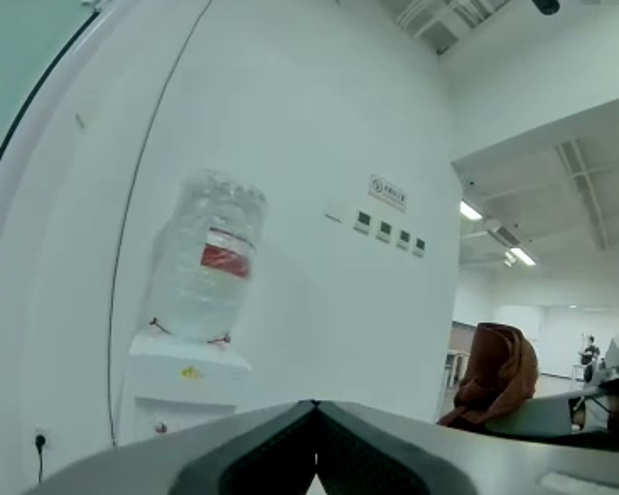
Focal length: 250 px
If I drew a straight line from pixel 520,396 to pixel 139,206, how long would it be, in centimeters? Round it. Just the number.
95
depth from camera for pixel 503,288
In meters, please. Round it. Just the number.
4.72
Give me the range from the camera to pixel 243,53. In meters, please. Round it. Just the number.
0.97
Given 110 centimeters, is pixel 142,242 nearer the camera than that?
Yes
